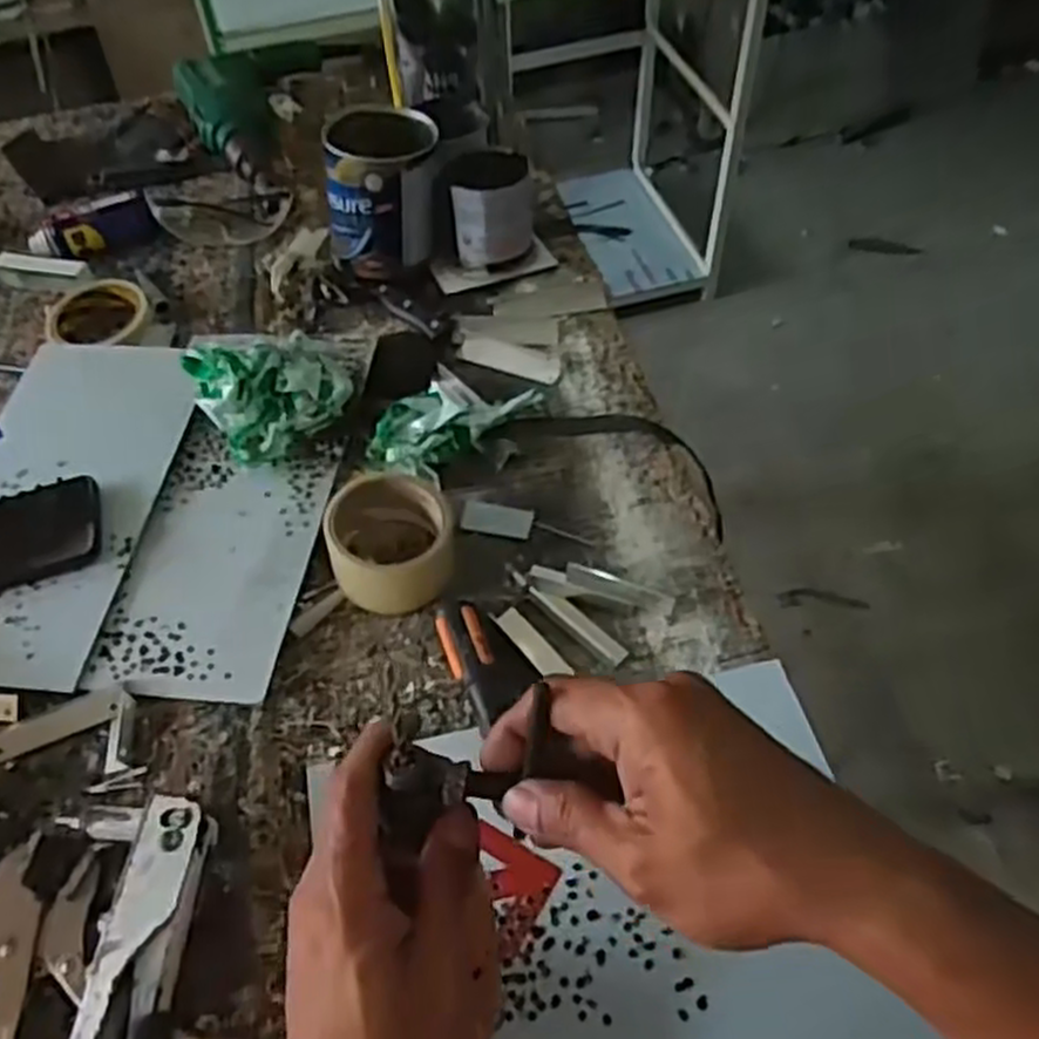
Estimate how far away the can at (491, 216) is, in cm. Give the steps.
Edge pixels: (488, 148), (488, 267)
True size ≈ 10.8 cm
Size in pixels = 267 - 148 = 119 px
Focal length ≈ 890 px
Distance from the camera = focal length · true size / size in pixels = 890 · 10.8 / 119 = 80.8 cm
